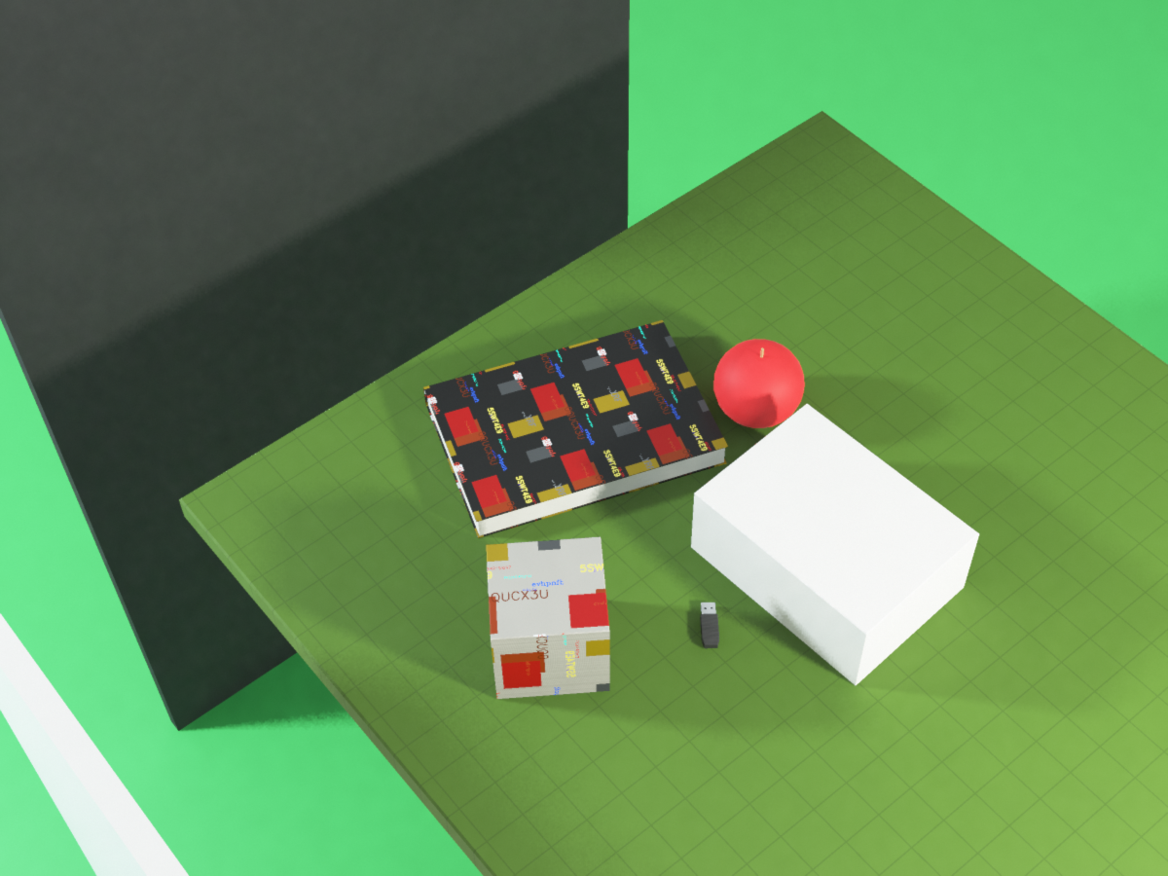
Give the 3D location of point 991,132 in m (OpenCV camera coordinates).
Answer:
(0.731, -0.547, 3.089)

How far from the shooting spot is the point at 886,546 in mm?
1381

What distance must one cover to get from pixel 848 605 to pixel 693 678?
14.5 cm

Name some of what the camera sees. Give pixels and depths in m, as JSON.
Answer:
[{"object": "plug", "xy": [709, 625], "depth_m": 1.424}]

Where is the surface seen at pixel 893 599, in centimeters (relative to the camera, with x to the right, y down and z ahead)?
(24.2, 12.6, 135.1)

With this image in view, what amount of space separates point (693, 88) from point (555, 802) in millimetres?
2071

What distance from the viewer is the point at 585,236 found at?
2271mm

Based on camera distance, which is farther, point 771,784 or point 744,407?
point 744,407

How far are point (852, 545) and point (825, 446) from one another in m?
0.10

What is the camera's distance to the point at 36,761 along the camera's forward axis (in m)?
1.53

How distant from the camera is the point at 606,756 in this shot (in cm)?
136.0

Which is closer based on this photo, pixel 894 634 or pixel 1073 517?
pixel 894 634

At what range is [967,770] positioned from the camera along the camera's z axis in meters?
1.35

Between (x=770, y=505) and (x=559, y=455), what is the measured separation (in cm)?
20.7

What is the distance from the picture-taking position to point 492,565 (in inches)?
53.56

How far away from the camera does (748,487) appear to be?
142.0cm

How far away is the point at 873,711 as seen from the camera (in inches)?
54.36

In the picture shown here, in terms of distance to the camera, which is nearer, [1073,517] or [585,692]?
[585,692]
